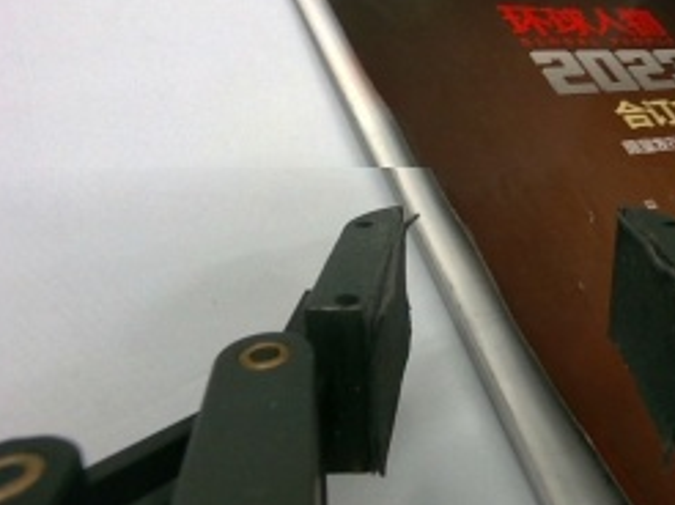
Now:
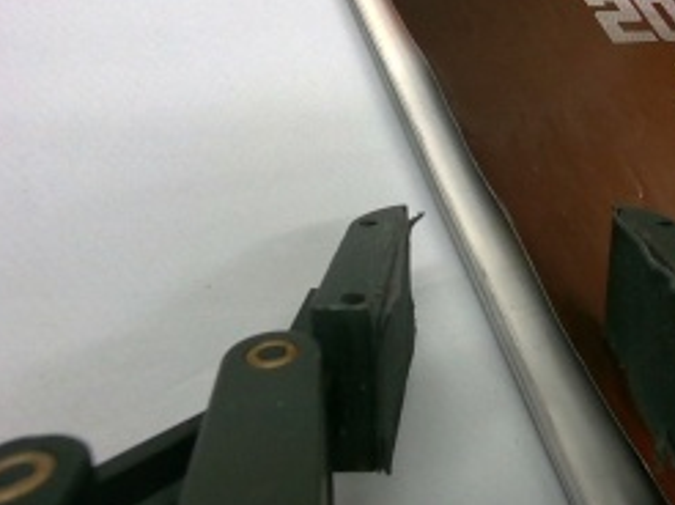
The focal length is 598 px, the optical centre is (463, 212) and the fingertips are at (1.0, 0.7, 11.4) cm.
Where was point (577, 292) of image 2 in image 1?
[539, 302]
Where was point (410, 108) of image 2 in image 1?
[380, 154]
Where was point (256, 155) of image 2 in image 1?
[249, 193]
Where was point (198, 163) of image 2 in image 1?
[199, 201]
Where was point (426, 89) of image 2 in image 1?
[394, 138]
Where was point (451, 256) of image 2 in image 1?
[422, 272]
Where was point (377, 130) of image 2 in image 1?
[353, 172]
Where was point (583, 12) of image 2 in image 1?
[531, 69]
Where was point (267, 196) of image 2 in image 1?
[261, 226]
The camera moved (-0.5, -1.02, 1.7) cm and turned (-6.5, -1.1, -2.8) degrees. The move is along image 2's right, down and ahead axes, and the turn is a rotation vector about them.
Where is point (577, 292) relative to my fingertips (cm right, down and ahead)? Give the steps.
Match in image 1: (539, 302)
Lens distortion: small
With the camera's turn undone = (539, 302) rotated by (6.5, 1.1, 2.8) degrees = (547, 238)
Disparity in y = 238 − 292 = -54 px
Pixels from centre = 238 − 212 = 26 px
Depth = (focal length × move down − pixels from centre × move ahead) ÷ disparity = (598 × (-1.02) − 26 × 1.7) ÷ (-54) = (-609.96 − 44.2) ÷ (-54) = -654.16 ÷ (-54) = 12.1 cm
Right of the camera = (x − centre x) × depth ÷ focal length = (577 − 463) × 12.1 ÷ 598 = 2.3 cm
Down from the camera = (y − centre y) × depth ÷ focal length = (292 − 212) × 12.1 ÷ 598 = 1.6 cm
Offset = (right, down, depth) − fingertips = (2.3, 1.6, 12.1) − (1.0, 0.7, 11.4) = (1.3, 0.9, 0.7) cm
If I closed now, would that point be between the fingertips? maybe
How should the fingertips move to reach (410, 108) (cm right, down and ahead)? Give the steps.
Match in image 1: (380, 154)
Lens distortion: small
With the camera's turn undone = (380, 154) rotated by (6.5, 1.1, 2.8) degrees = (395, 81)
Disparity in y = 81 − 108 = -27 px
Pixels from centre = 81 − 212 = -131 px
Depth = (focal length × move down − pixels from centre × move ahead) ÷ disparity = (598 × (-1.02) − (-131) × 1.7) ÷ (-27) = (-609.96 − (-222.7)) ÷ (-27) = -387.26 ÷ (-27) = 14.3 cm
Right of the camera = (x − centre x) × depth ÷ focal length = (410 − 463) × 14.3 ÷ 598 = -1.3 cm
Down from the camera = (y − centre y) × depth ÷ focal length = (108 − 212) × 14.3 ÷ 598 = -2.5 cm
Offset = (right, down, depth) − fingertips = (-1.3, -2.5, 14.3) − (1.0, 0.7, 11.4) = (-2.3, -3.2, 2.9) cm
If I closed now, would that point be between the fingertips? no
